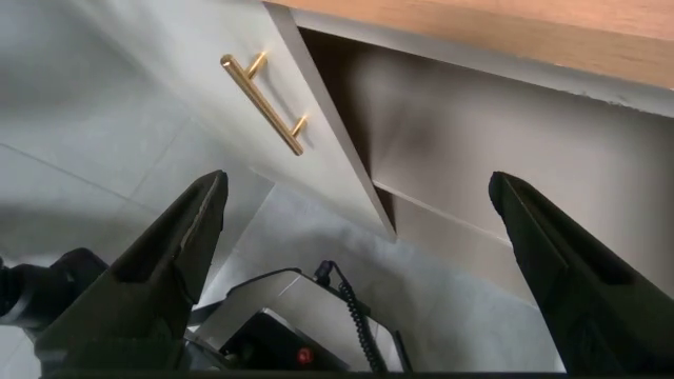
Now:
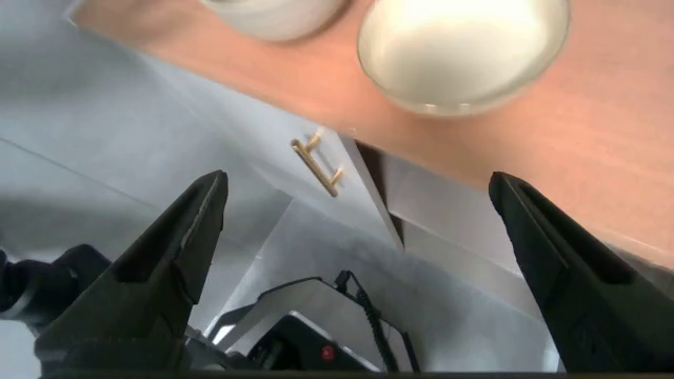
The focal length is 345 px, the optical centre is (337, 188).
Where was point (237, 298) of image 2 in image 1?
[210, 294]
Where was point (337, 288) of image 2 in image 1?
[317, 281]
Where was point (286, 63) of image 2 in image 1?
out of view
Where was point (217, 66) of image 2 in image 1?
out of view
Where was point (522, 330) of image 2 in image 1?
[532, 327]
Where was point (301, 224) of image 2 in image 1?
[283, 213]
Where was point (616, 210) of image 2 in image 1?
out of view
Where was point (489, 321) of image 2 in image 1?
[493, 318]
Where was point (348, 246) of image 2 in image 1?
[334, 236]
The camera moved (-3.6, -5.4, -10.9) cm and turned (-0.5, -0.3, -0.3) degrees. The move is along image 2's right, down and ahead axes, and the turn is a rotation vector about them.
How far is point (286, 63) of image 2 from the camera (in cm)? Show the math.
Same point in image 1: out of view, so can't triangulate
Estimated depth ≈ 36.3 cm
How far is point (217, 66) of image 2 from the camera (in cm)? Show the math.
Same point in image 1: out of view, so can't triangulate
Estimated depth ≈ 39.2 cm
